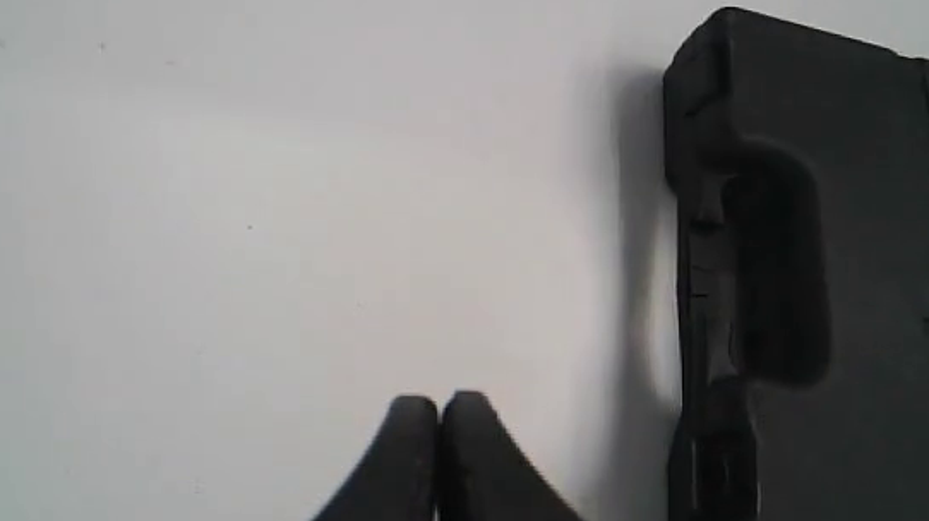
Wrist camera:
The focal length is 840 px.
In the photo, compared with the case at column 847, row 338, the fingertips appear lower.
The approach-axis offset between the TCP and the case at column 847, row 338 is 0.21 m.
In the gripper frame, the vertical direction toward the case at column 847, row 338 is down.
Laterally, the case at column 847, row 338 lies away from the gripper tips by 0.17 m right.
